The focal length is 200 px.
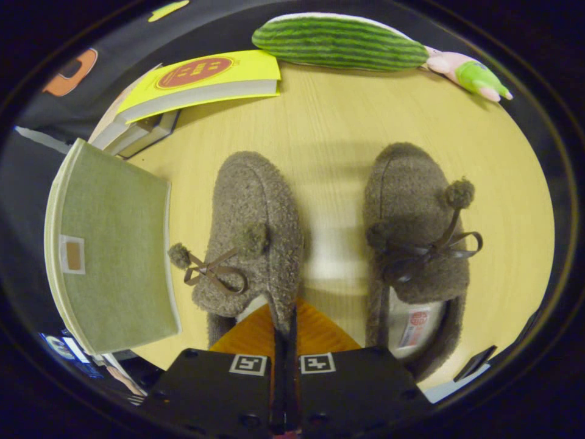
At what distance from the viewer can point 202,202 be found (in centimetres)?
24.2

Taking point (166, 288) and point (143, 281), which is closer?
point (143, 281)

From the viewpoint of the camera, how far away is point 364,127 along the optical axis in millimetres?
212

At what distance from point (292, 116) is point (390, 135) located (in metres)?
0.133

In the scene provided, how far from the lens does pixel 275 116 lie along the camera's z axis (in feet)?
0.822

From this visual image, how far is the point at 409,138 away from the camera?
7.66 inches

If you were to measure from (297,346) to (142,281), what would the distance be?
0.715 feet

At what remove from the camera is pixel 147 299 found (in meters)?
0.185

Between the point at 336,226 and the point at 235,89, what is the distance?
0.859 ft

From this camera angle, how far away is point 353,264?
0.177 meters

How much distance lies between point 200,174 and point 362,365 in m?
0.291

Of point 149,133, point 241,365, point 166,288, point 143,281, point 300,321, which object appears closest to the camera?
point 241,365

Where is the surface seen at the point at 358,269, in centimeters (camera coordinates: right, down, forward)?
(6.2, 5.3, 17.5)

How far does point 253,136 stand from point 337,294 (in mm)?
244

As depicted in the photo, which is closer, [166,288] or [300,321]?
[300,321]

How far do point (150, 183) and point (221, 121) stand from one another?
0.161 m

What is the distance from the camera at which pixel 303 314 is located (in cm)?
11.8

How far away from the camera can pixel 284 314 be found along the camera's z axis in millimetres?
108

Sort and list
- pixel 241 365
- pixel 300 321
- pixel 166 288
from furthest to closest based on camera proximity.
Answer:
1. pixel 166 288
2. pixel 300 321
3. pixel 241 365

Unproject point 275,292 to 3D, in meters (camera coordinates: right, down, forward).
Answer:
(-0.010, 0.050, 0.111)

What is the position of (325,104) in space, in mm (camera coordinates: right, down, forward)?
(49, -187, 237)

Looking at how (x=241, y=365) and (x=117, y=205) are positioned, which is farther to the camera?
(x=117, y=205)

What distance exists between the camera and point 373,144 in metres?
0.203
